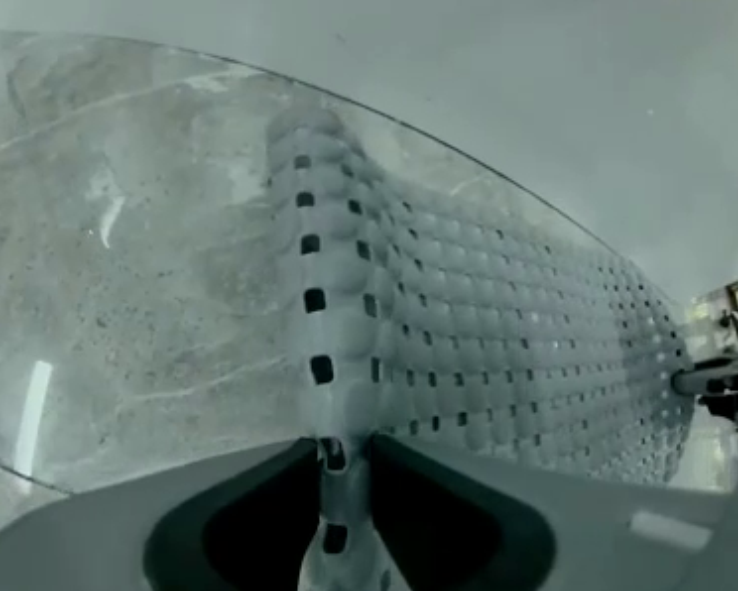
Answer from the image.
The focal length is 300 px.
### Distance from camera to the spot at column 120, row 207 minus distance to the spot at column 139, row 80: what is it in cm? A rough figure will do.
-3 cm

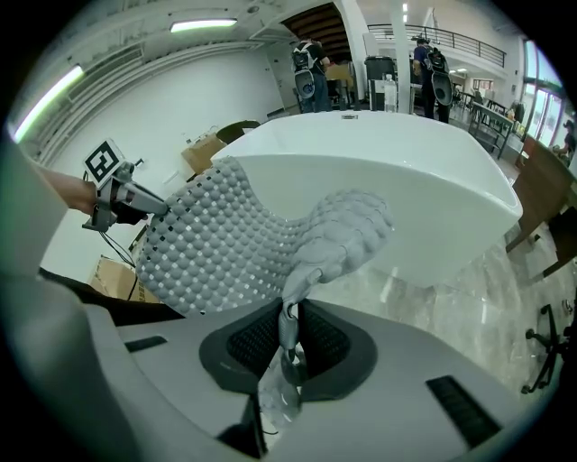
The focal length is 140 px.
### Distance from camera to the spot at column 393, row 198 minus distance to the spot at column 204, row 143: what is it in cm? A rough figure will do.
-160 cm

